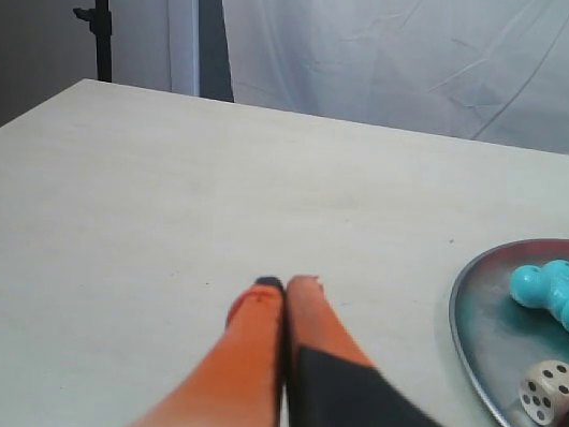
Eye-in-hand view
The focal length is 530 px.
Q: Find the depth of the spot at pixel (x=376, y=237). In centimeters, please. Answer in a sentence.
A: From the lens, the spot at pixel (x=376, y=237) is about 48.0 cm away.
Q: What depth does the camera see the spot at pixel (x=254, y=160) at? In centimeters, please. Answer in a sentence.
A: The camera sees the spot at pixel (x=254, y=160) at a depth of 58.2 cm.
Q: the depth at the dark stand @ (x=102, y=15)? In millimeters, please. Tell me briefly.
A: The depth of the dark stand @ (x=102, y=15) is 819 mm.
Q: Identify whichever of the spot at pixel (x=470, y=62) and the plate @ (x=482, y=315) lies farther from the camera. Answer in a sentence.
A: Comparing the spot at pixel (x=470, y=62) with the plate @ (x=482, y=315), the object at greater depth is the spot at pixel (x=470, y=62).
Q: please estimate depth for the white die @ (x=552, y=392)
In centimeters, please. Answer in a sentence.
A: From the viewpoint of this photo, the white die @ (x=552, y=392) is 32.0 cm away.
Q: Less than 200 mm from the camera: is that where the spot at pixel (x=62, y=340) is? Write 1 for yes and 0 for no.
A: 0
